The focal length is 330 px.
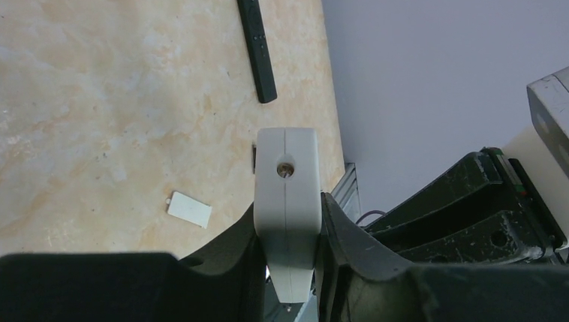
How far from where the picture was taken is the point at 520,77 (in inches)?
24.34

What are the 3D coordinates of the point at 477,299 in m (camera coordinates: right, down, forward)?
(0.020, 0.015, 0.033)

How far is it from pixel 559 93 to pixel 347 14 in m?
0.672

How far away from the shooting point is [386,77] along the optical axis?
29.03 inches

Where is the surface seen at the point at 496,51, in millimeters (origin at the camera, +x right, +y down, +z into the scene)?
(421, -218, 622)

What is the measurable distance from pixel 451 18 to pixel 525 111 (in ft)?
0.794

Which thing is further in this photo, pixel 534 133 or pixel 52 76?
pixel 52 76

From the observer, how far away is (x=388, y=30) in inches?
27.50

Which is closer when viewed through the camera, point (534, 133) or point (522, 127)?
point (534, 133)

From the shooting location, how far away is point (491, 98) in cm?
65.6

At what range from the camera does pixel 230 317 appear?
0.182 ft

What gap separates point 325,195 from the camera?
0.143 m

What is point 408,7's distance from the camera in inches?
26.14

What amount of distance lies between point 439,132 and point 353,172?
0.774ft

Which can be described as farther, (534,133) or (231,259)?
(534,133)

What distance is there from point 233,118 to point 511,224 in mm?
337

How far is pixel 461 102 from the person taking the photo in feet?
2.248

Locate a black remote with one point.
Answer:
(257, 46)
